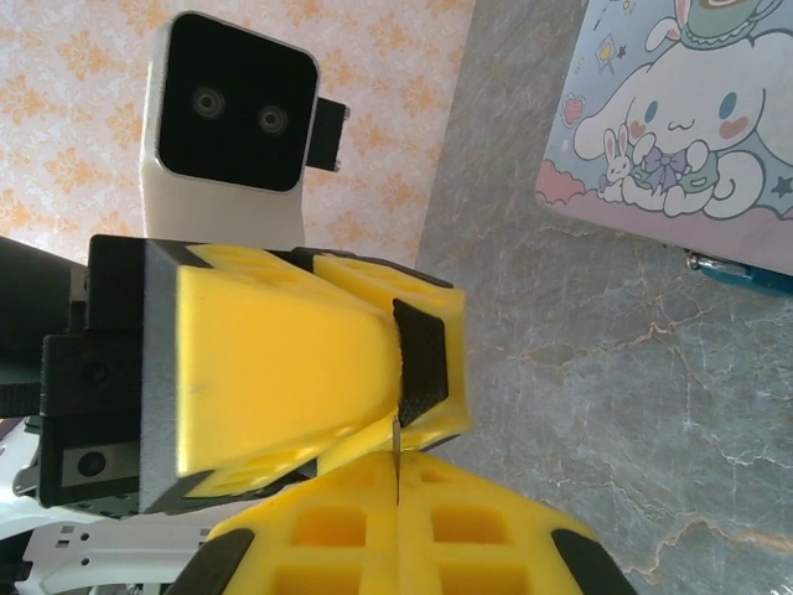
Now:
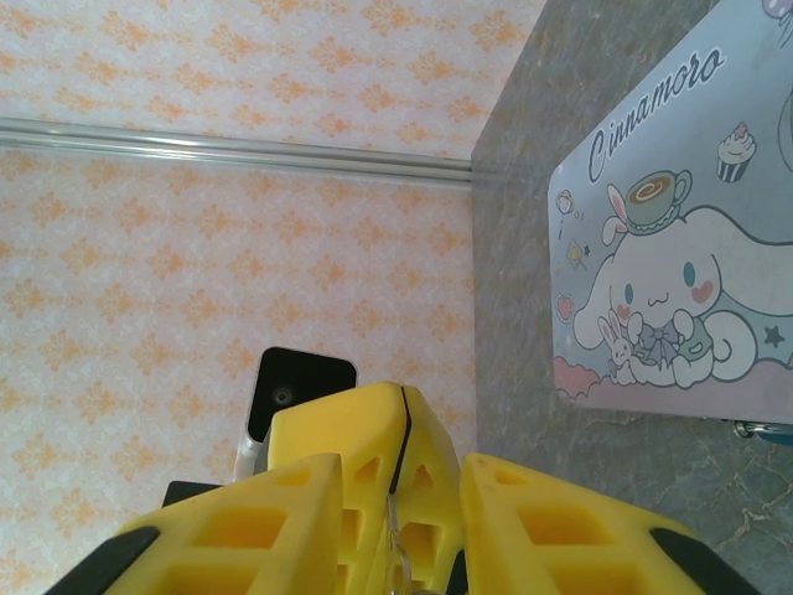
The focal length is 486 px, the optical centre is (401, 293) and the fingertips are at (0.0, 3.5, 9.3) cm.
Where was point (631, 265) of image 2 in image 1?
[667, 81]
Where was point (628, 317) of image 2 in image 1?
[640, 136]
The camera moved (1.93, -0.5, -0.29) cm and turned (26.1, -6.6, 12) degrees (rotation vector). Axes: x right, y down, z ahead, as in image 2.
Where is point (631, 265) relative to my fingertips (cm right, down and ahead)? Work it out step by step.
Same point in image 1: (667, 81)
Lens distortion: small
Without the rotation = (667, 81) rotated by (-26.1, 6.6, -12) degrees = (684, 255)
Parallax in x = 684 - 631 = 53 px
Pixels from centre = 684 - 401 = 283 px
Depth = (focal length * move right - pixels from centre * move ahead) / parallax = (486 * 1.93 - 283 * (-0.29)) / 53 = (937.98 - (-82.07)) / 53 = 1020.05 / 53 = 19.2 cm
Right of the camera = (x - centre x) * depth / focal length = (631 - 401) * 19.2 / 486 = 9.1 cm
Down from the camera = (y - centre y) * depth / focal length = (265 - 293) * 19.2 / 486 = -1.1 cm
Offset = (right, down, depth) - fingertips = (9.1, -1.1, 19.2) - (0.0, 3.5, 9.3) = (9.1, -4.6, 9.9) cm
Between the fingers? no
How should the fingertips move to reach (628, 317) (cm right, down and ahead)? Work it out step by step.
Same point in image 1: (640, 136)
Lens distortion: small
Without the rotation = (640, 136) rotated by (-26.1, 6.6, -12) degrees = (681, 307)
Parallax in x = 681 - 628 = 53 px
Pixels from centre = 681 - 401 = 280 px
Depth = (focal length * move right - pixels from centre * move ahead) / parallax = (486 * 1.93 - 280 * (-0.29)) / 53 = (937.98 - (-81.2)) / 53 = 1019.18 / 53 = 19.2 cm
Right of the camera = (x - centre x) * depth / focal length = (628 - 401) * 19.2 / 486 = 9.0 cm
Down from the camera = (y - centre y) * depth / focal length = (317 - 293) * 19.2 / 486 = 0.9 cm
Offset = (right, down, depth) - fingertips = (9.0, 0.9, 19.2) - (0.0, 3.5, 9.3) = (9.0, -2.6, 9.9) cm
Between the fingers? no
